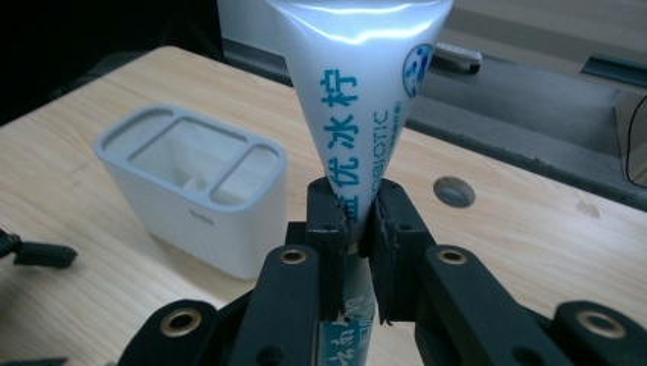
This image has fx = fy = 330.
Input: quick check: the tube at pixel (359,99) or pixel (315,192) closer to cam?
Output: tube at pixel (359,99)
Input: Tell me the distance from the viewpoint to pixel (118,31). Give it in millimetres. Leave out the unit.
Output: 1429
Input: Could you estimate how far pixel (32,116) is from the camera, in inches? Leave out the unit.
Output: 18
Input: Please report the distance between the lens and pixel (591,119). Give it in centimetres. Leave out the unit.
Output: 151
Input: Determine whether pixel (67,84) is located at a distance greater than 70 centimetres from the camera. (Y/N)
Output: Y.
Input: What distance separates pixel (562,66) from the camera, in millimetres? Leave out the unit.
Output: 1131
